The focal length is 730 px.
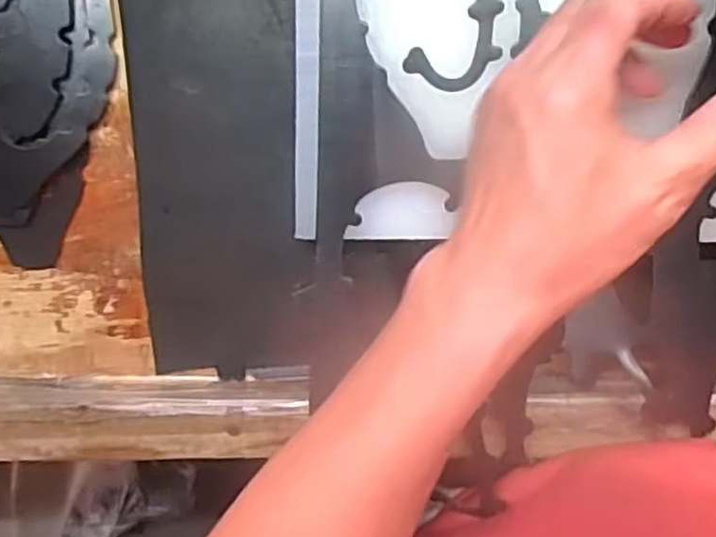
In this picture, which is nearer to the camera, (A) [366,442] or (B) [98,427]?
(A) [366,442]

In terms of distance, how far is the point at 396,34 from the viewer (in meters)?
0.334

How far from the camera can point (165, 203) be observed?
1.276ft

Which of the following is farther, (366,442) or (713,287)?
(713,287)

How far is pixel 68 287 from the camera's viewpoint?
1.342ft

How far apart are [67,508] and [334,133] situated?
3.434ft

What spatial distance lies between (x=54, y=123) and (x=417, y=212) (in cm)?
19.3

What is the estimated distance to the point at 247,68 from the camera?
0.366 meters

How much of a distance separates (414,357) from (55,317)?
223 millimetres

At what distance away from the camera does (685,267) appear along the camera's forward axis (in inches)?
13.26

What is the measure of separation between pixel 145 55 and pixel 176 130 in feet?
0.137

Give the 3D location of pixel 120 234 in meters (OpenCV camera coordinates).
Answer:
(-0.126, -0.021, 0.398)

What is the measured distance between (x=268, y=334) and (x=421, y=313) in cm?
12.9

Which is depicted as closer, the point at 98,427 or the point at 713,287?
the point at 713,287

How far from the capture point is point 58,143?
0.381m

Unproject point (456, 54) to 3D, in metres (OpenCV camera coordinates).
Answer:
(0.047, -0.102, 0.333)

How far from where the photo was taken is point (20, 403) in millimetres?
400

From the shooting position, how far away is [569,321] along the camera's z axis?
0.339m

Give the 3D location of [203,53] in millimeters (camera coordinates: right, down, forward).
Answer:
(-78, -111, 365)

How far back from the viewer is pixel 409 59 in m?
0.336

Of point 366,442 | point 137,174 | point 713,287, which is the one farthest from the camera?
point 137,174

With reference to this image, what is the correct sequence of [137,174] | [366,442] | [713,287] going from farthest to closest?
[137,174] > [713,287] > [366,442]

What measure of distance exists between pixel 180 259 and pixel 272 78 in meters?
0.108
